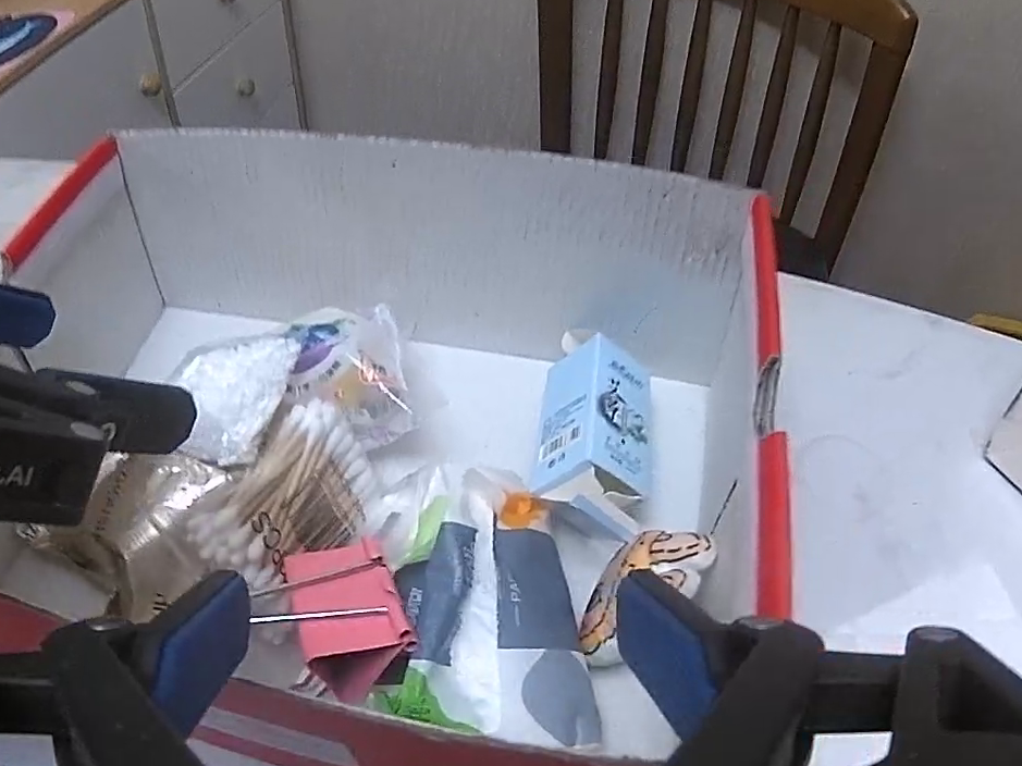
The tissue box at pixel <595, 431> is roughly 4.3 centimetres across.
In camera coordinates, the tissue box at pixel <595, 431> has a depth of 28.4 centimetres.
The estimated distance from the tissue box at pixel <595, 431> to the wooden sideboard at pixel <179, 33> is 75.2 centimetres.
